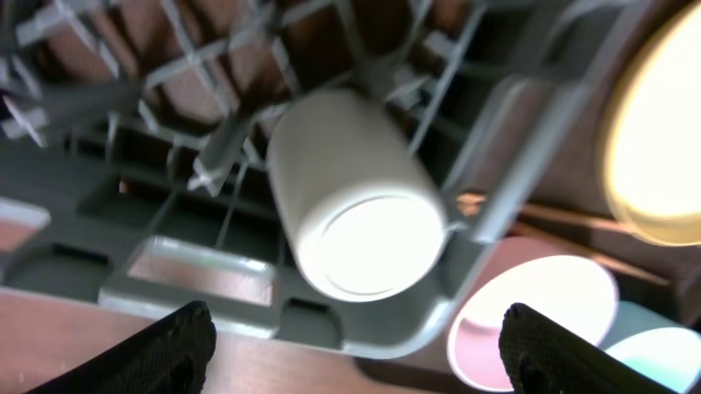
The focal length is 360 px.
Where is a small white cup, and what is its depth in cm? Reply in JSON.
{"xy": [358, 203], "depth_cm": 12.0}
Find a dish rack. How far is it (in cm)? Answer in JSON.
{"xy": [137, 203], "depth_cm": 19.5}
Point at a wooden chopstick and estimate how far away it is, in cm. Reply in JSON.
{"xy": [549, 213], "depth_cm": 26.1}
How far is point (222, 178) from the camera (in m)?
0.135
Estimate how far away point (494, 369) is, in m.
0.277
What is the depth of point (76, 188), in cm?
16.6
